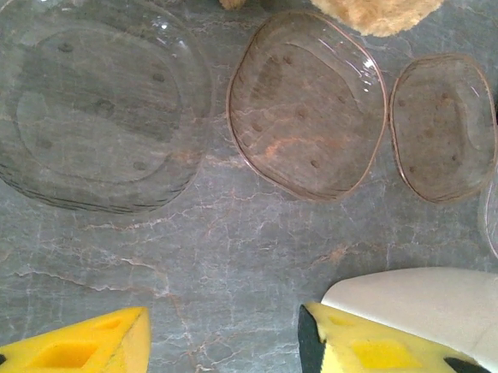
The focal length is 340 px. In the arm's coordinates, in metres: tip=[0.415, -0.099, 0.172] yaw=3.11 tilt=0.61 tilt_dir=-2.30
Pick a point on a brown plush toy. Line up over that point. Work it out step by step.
Brown plush toy: pixel (376, 13)
Going straight down, the gripper lands at: (135, 249)
Error right in the image ≈ 0.123 m
Error up in the image ≈ 0.141 m
Image right, in the arm's axes = (cos(yaw), sin(yaw)) = (cos(3.11), sin(3.11)) = (-1.000, 0.032)
Image up, in the arm's axes = (-sin(yaw), cos(yaw)) = (-0.032, -1.000)
Move = error right * image right + error up * image up = 0.123 * (-1.000, 0.032) + 0.141 * (-0.032, -1.000) = (-0.128, -0.137) m
New position = tip + move = (0.415, -0.099) + (-0.128, -0.137) = (0.287, -0.236) m
Length of the move = sqrt((-0.128)^2 + (-0.137)^2) = 0.187 m
Lined up already (within 0.02 m)? 0.187 >= 0.02, so no
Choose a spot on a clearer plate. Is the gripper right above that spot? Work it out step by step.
Clearer plate: pixel (308, 109)
Going straight down, the gripper lands at: (135, 249)
Error right in the image ≈ 0.147 m
Error up in the image ≈ 0.112 m
Image right, in the arm's axes = (cos(yaw), sin(yaw)) = (cos(3.11), sin(3.11)) = (-1.000, 0.032)
Image up, in the arm's axes = (-sin(yaw), cos(yaw)) = (-0.032, -1.000)
Move = error right * image right + error up * image up = 0.147 * (-1.000, 0.032) + 0.112 * (-0.032, -1.000) = (-0.151, -0.107) m
New position = tip + move = (0.415, -0.099) + (-0.151, -0.107) = (0.264, -0.206) m
Length of the move = sqrt((-0.151)^2 + (-0.107)^2) = 0.185 m
Lined up (within 0.02 m)? 0.185 >= 0.02, so no
